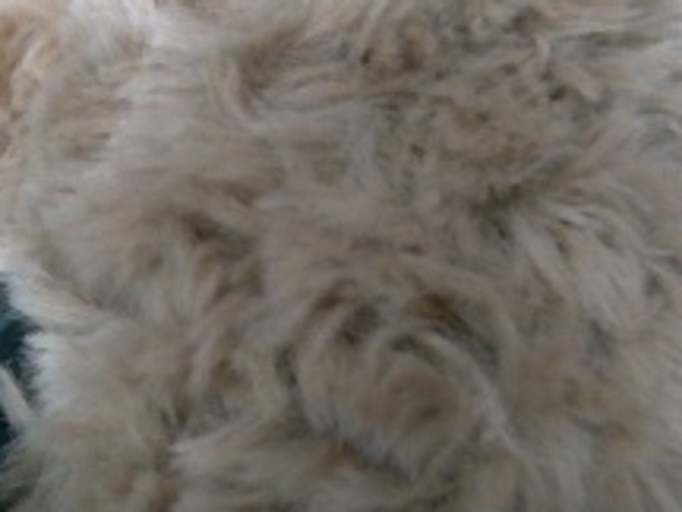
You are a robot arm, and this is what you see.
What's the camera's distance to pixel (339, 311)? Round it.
3in
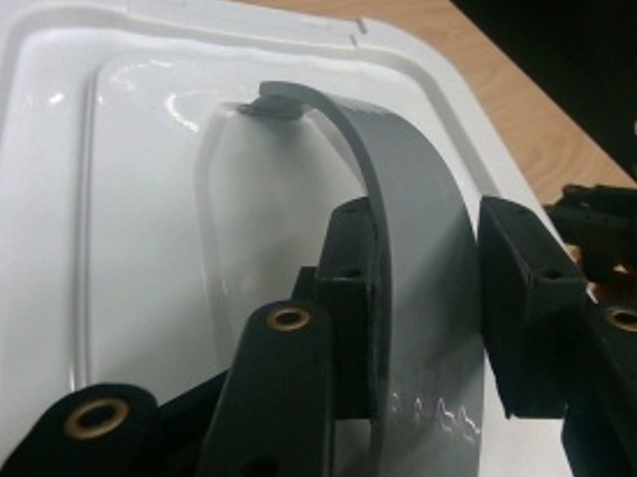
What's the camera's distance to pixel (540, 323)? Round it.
3in
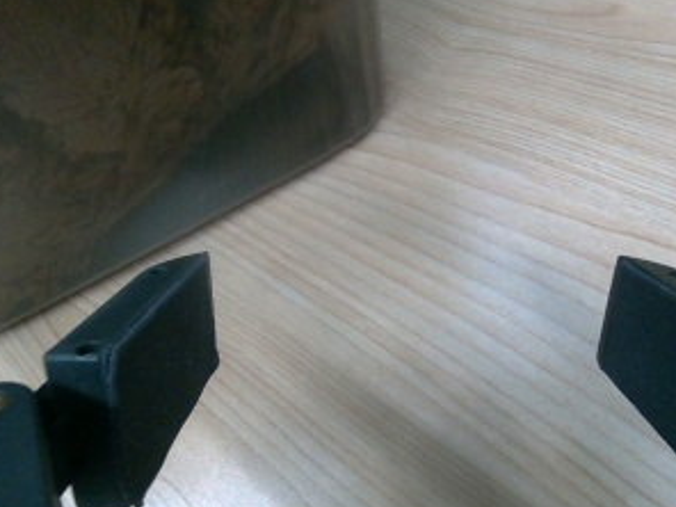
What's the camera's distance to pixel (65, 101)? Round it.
5in
